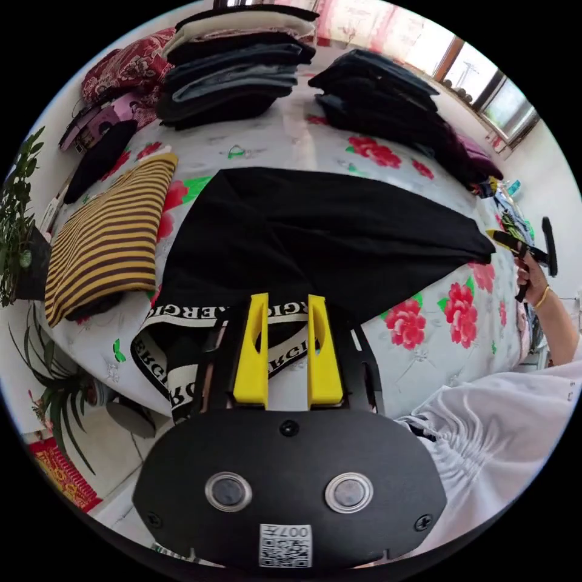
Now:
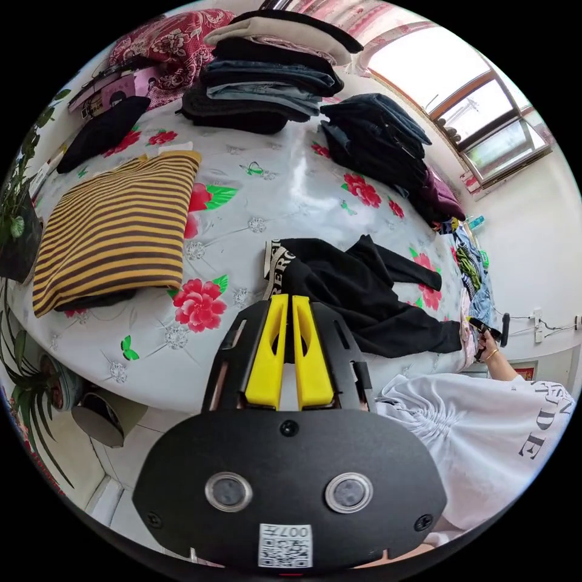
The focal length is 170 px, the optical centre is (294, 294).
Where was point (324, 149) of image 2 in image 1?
[321, 118]
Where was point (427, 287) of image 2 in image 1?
[477, 262]
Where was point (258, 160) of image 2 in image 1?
[240, 143]
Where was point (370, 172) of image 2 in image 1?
[379, 132]
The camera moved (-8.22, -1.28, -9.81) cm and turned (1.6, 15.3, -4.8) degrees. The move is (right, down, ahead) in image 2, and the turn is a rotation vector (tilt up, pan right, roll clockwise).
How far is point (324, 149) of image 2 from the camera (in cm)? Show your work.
In image 1: (321, 118)
Lens distortion: too large to triangulate
Depth: about 51.0 cm
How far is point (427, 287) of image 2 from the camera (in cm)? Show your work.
In image 1: (477, 262)
Lens distortion: too large to triangulate
Depth: about 54.4 cm
